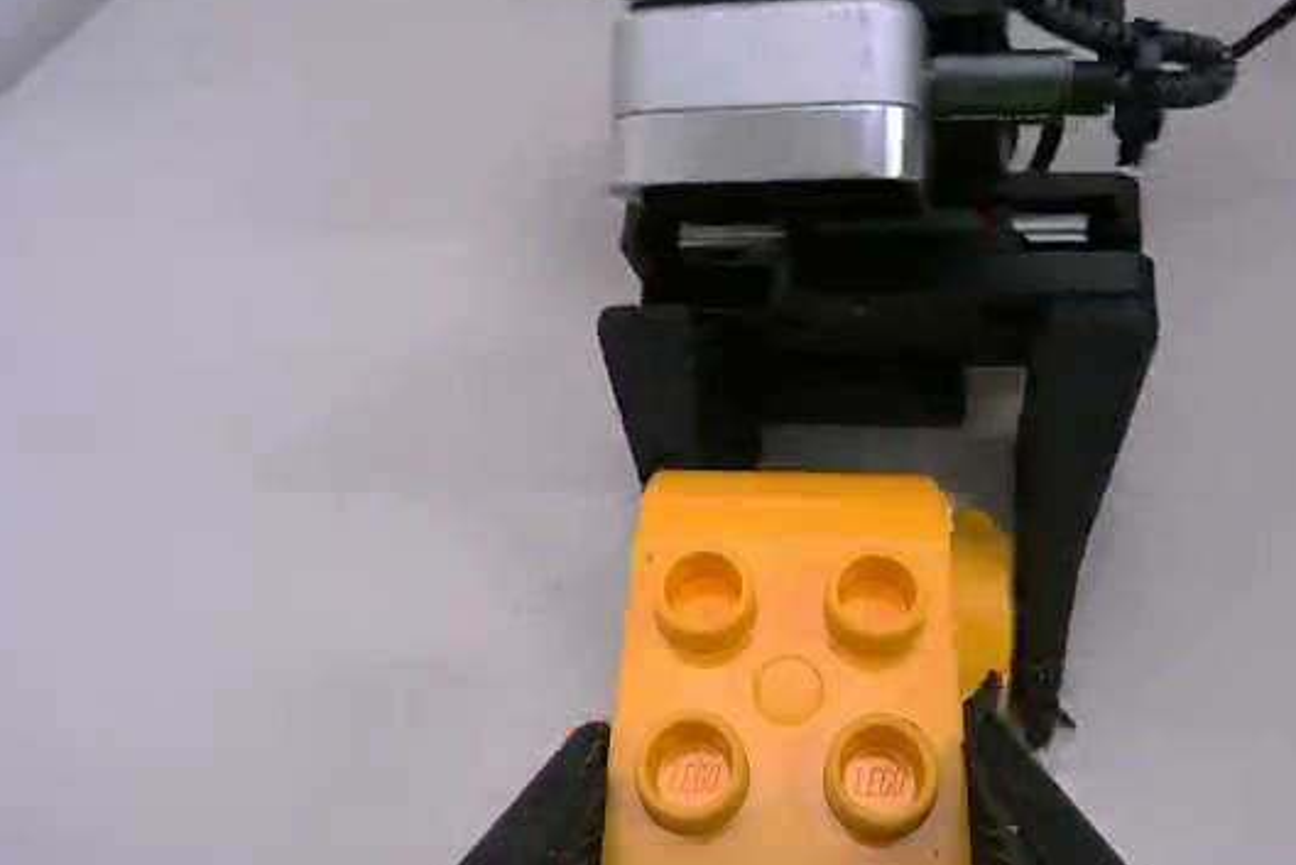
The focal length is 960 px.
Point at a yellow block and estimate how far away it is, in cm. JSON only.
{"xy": [787, 824], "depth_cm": 8.3}
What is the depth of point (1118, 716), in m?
0.190
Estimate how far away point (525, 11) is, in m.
0.409
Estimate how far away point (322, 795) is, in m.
0.197
